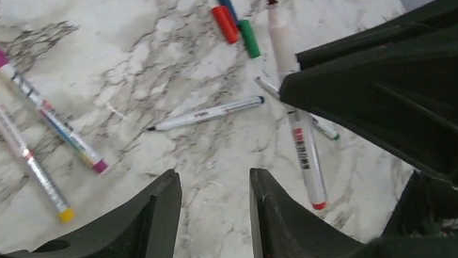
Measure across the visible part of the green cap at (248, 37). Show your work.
Actual size ≈ 4.1 cm
Edge pixels: (243, 20), (255, 57)
Size in pixels = √((255 − 243)² + (57 − 20)²) = 39 px
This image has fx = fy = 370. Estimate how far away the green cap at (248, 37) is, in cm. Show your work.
Depth = focal length × actual size / size in pixels = 370 × 4.1 / 39 = 38.9 cm
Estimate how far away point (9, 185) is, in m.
0.244
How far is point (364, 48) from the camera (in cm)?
15.1
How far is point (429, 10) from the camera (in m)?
0.143
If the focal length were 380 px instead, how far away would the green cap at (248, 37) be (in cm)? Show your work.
Depth = focal length × actual size / size in pixels = 380 × 4.1 / 39 = 39.9 cm
